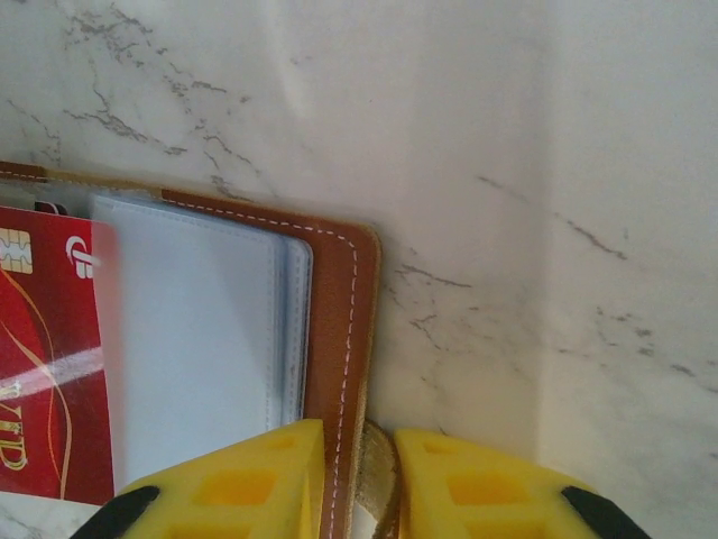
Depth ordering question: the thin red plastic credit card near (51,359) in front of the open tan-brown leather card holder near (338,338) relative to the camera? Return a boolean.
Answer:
False
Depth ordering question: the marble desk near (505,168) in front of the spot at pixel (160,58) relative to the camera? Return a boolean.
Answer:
True
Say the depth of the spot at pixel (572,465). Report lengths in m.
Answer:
0.075 metres
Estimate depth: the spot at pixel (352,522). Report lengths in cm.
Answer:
9.9 centimetres
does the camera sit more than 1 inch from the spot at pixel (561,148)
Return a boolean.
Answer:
True
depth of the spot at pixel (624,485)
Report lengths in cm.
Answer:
7.2 centimetres
